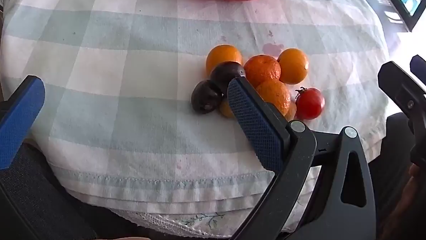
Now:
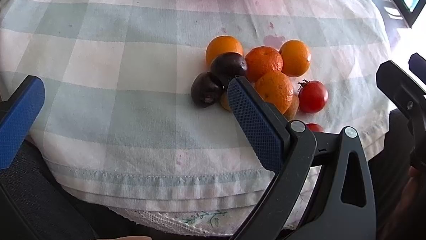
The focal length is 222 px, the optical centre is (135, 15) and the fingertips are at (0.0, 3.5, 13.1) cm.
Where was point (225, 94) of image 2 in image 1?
[225, 98]
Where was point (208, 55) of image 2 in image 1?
[208, 64]
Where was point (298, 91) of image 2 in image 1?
[296, 98]
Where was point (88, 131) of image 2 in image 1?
[91, 137]
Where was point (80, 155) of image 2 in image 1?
[84, 160]
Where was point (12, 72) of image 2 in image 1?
[16, 78]
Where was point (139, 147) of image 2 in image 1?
[141, 152]
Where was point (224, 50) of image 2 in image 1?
[223, 59]
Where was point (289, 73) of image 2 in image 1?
[287, 81]
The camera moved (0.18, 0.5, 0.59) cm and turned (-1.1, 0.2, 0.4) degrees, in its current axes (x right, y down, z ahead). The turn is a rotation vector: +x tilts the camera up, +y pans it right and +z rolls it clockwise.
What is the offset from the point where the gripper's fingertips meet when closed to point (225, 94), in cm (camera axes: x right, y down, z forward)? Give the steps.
Match in image 1: (225, 98)
Lens distortion: too large to triangulate
Depth by eye ≈ 16.6 cm
Right of the camera ≈ 7.5 cm
Down from the camera ≈ 6.6 cm
From the fingertips = (right, down, depth) − fingertips = (7.5, 6.6, 16.6) − (0.0, 3.5, 13.1) = (7.5, 3.1, 3.5) cm
Between the fingers? no
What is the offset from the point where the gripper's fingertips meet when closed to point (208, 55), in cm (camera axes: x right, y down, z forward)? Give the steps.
Match in image 1: (208, 64)
Lens distortion: small
Corrected for the turn = (208, 64) rotated by (1.1, -0.2, -0.4) degrees = (207, 59)
Parallax in y = 59 − 55 = 4 px, too small to triangulate
Depth by eye ≈ 19.5 cm
Right of the camera ≈ 6.7 cm
Down from the camera ≈ 3.7 cm
From the fingertips = (right, down, depth) − fingertips = (6.7, 3.7, 19.5) − (0.0, 3.5, 13.1) = (6.7, 0.2, 6.4) cm
Between the fingers? no
